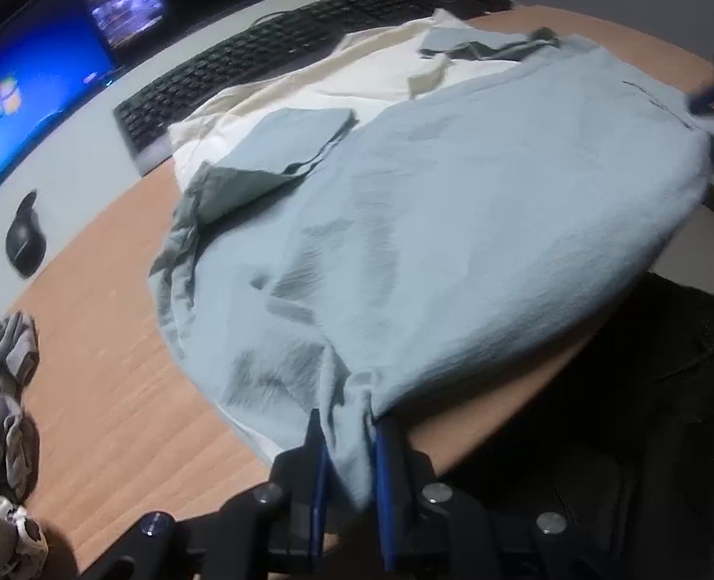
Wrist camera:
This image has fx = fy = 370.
Input: I want to know how far point (411, 567) is from the camera. (in millimetres)
Output: 58
Input: Point (160, 537) is how far from the camera? (in millimetres)
Output: 57
Input: What distance is point (568, 252) from the camera at? (in millimetres)
Output: 135
Input: Report the point-to-point distance between point (153, 449) and point (193, 457). (in millimetres)
Output: 26
Input: nearer the camera? point (153, 449) or point (399, 126)
Output: point (153, 449)
Input: How much distance separates the camera from point (265, 560)? (in millimetres)
Output: 57
